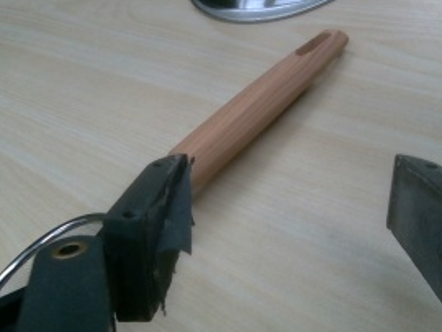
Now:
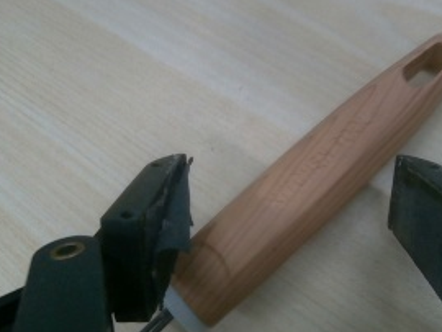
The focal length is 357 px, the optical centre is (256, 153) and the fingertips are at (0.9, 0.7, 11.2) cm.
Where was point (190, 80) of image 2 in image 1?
[177, 92]
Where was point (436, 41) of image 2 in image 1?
[323, 35]
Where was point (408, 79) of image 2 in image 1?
[300, 55]
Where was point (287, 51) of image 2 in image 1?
[237, 64]
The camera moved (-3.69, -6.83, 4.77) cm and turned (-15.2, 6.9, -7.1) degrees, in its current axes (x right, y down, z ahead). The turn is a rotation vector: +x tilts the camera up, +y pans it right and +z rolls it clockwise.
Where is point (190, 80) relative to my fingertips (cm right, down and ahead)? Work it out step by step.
Same point in image 1: (177, 92)
Lens distortion: small
Corrected for the turn = (177, 92) rotated by (15.2, -6.9, 7.1) degrees = (136, -31)
Parallax in y = -31 − 80 = -111 px
Pixels from centre = -31 − 153 = -184 px
Depth = (focal length × move down − pixels from centre × move ahead) ÷ parallax = (357 × (-6.83) − (-184) × 4.77) ÷ (-111) = (-2438.31 − (-877.68)) ÷ (-111) = -1560.63 ÷ (-111) = 14.1 cm
Right of the camera = (x − centre x) × depth ÷ focal length = (190 − 256) × 14.1 ÷ 357 = -2.6 cm
Down from the camera = (y − centre y) × depth ÷ focal length = (80 − 153) × 14.1 ÷ 357 = -2.9 cm
Offset = (right, down, depth) − fingertips = (-2.6, -2.9, 14.1) − (0.9, 0.7, 11.2) = (-3.5, -3.6, 2.9) cm
Between the fingers? no
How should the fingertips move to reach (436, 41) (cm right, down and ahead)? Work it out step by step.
Same point in image 1: (323, 35)
Lens distortion: small
Corrected for the turn = (323, 35) rotated by (15.2, -6.9, 7.1) degrees = (307, -71)
Parallax in x = 307 − 436 = -129 px
Pixels from centre = 307 − 256 = 51 px
Depth = (focal length × move right − pixels from centre × move ahead) ÷ parallax = (357 × (-3.69) − 51 × 4.77) ÷ (-129) = (-1317.33 − 243.27) ÷ (-129) = -1560.6 ÷ (-129) = 12.1 cm
Right of the camera = (x − centre x) × depth ÷ focal length = (436 − 256) × 12.1 ÷ 357 = 6.1 cm
Down from the camera = (y − centre y) × depth ÷ focal length = (41 − 153) × 12.1 ÷ 357 = -3.8 cm
Offset = (right, down, depth) − fingertips = (6.1, -3.8, 12.1) − (0.9, 0.7, 11.2) = (5.2, -4.5, 0.9) cm
Between the fingers? no
